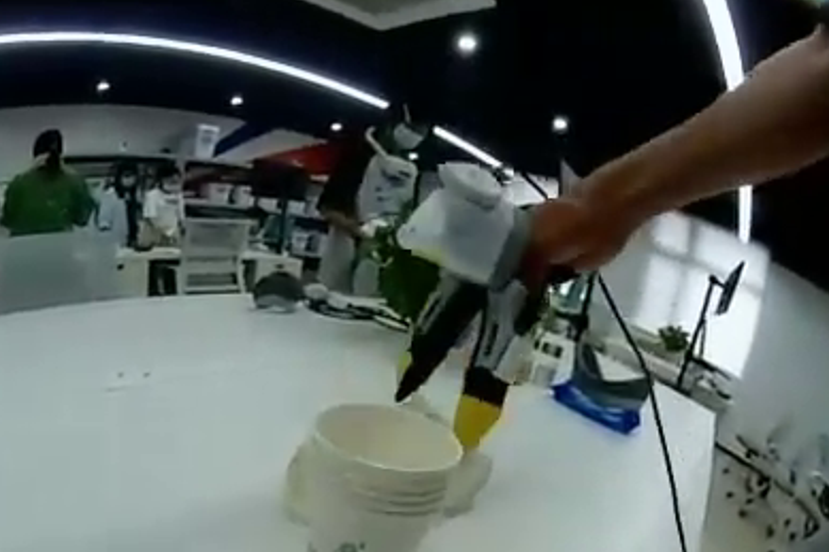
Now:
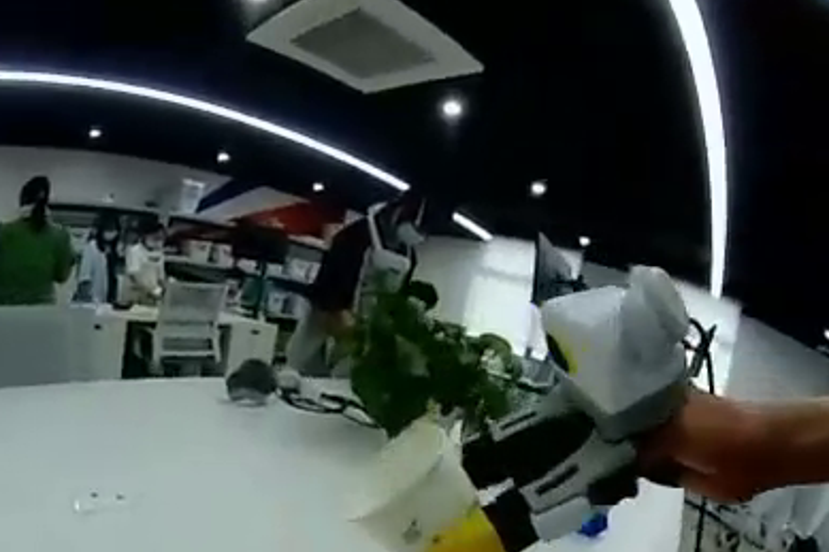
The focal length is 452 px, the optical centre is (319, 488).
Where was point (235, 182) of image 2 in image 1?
[250, 125]
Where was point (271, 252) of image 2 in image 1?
[291, 188]
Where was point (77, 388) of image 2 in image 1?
[104, 306]
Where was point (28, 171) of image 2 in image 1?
[39, 127]
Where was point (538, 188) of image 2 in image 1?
[560, 124]
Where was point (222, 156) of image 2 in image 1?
[235, 100]
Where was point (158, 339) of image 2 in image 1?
[182, 276]
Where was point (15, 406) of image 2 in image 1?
[41, 322]
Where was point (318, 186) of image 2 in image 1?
[336, 126]
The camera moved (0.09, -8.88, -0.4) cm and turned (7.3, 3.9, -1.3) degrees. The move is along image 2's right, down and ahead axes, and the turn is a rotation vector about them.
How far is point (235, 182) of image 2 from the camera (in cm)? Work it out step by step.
In image 1: (250, 125)
Lens distortion: too large to triangulate
Estimated depth ≈ 493.8 cm
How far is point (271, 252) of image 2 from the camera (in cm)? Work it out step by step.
In image 1: (291, 188)
Lens distortion: too large to triangulate
Estimated depth ≈ 400.6 cm
